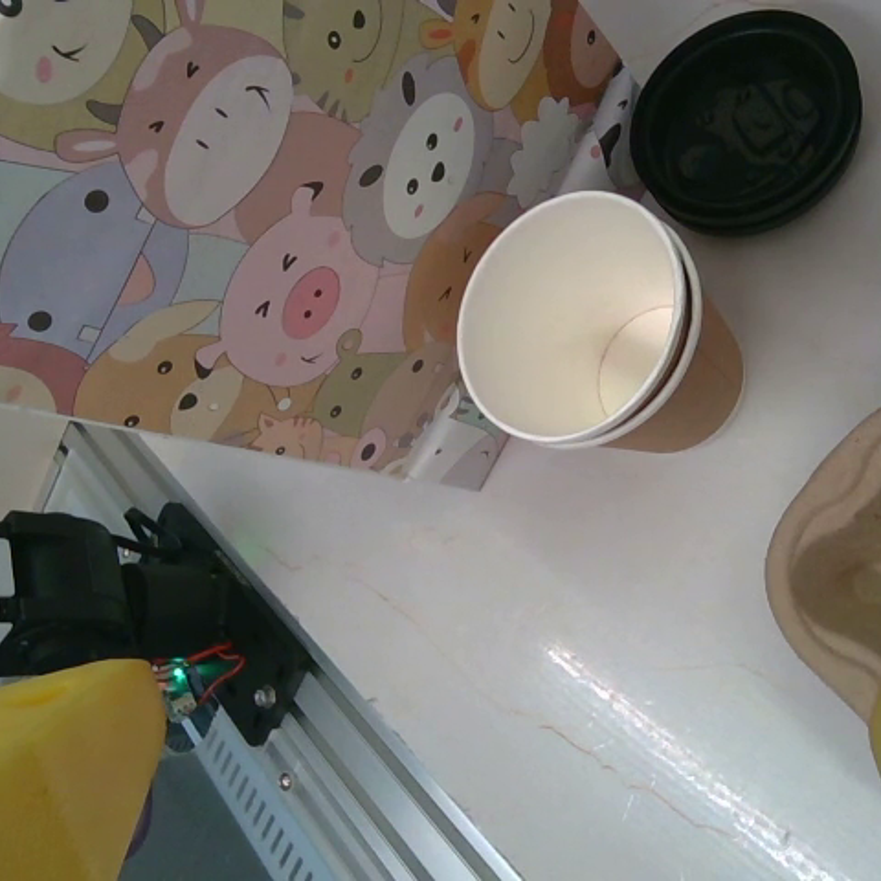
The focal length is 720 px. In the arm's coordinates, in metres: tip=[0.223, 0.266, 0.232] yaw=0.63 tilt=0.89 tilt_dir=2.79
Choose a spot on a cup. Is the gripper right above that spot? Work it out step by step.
Cup: at (586, 322)
Where the gripper would land: (814, 649)
Gap right in the picture ≈ -0.083 m
Gap up in the picture ≈ 0.134 m
Picture right, in the arm's axes = (cos(yaw), sin(yaw)) = (cos(0.63), sin(0.63)) = (0.808, 0.589)
Picture up, in the arm's axes = (-sin(yaw), cos(yaw)) = (-0.589, 0.808)
Move = gap right · picture right + gap up · picture up = -0.083 · (0.808, 0.589) + 0.134 · (-0.589, 0.808) = (-0.146, 0.059) m
Goal = tip + move = (0.223, 0.266) + (-0.146, 0.059) = (0.077, 0.325) m
Length of the move = √((-0.146)² + 0.059²) = 0.157 m
Lined up (within 0.02 m)? 0.157 ≥ 0.02, so no
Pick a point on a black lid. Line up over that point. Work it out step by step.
Black lid: at (749, 114)
Where the gripper would land: (814, 649)
Gap right in the picture ≈ -0.013 m
Gap up in the picture ≈ 0.218 m
Picture right, in the arm's axes = (cos(yaw), sin(yaw)) = (cos(0.63), sin(0.63)) = (0.808, 0.589)
Picture up, in the arm's axes = (-sin(yaw), cos(yaw)) = (-0.589, 0.808)
Move = gap right · picture right + gap up · picture up = -0.013 · (0.808, 0.589) + 0.218 · (-0.589, 0.808) = (-0.139, 0.168) m
Goal = tip + move = (0.223, 0.266) + (-0.139, 0.168) = (0.084, 0.434) m
Length of the move = √((-0.139)² + 0.168²) = 0.218 m
Already lined up (within 0.02 m)? 0.218 ≥ 0.02, so no
